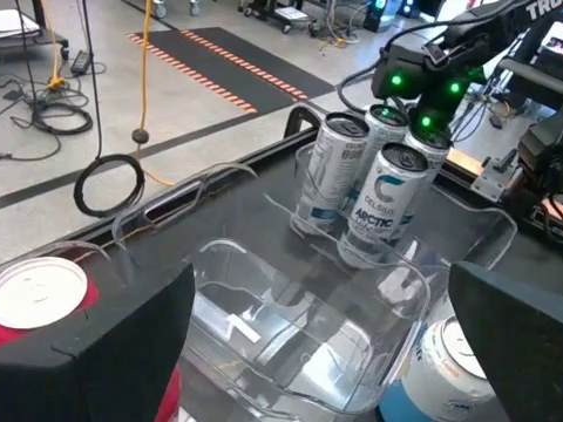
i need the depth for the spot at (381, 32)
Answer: 459.7 centimetres.
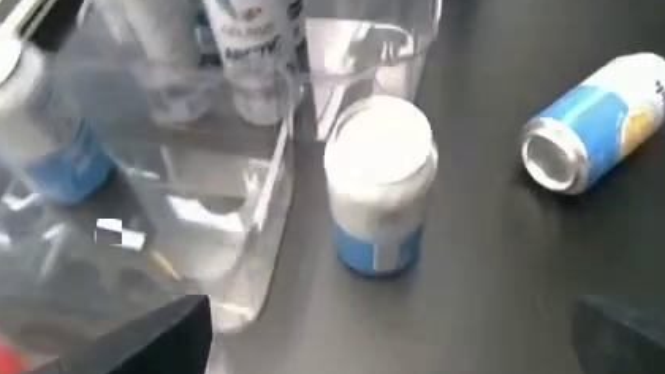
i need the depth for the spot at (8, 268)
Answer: 39.0 centimetres.
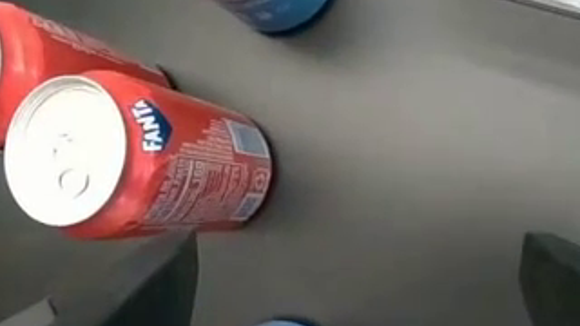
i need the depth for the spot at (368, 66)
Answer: 30.3 centimetres.
